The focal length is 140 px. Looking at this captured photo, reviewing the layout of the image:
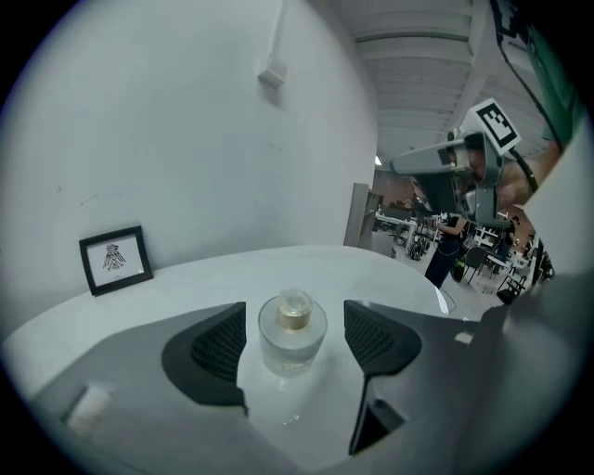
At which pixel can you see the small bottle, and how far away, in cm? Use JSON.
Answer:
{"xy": [291, 331], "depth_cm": 10.4}

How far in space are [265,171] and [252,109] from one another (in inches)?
7.93

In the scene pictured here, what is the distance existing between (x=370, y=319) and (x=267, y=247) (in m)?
0.50

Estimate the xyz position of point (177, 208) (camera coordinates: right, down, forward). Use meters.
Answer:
(-0.285, -0.067, 0.271)

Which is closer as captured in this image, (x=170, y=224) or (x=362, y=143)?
(x=170, y=224)

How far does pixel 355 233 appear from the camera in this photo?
1274 millimetres

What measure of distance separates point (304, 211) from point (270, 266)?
0.41m

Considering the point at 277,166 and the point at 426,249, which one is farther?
the point at 426,249

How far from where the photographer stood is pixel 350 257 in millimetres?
411

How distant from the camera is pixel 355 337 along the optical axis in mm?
73

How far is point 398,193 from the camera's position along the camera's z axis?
4.27 metres

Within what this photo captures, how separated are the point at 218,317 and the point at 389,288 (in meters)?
0.34

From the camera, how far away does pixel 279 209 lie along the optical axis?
21.29 inches

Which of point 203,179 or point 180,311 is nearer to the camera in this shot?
point 180,311

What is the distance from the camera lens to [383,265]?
372 millimetres

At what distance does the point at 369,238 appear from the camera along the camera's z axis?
1710mm

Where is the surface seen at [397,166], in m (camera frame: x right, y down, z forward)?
(0.135, -0.094, 0.153)

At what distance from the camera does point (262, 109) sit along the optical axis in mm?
349
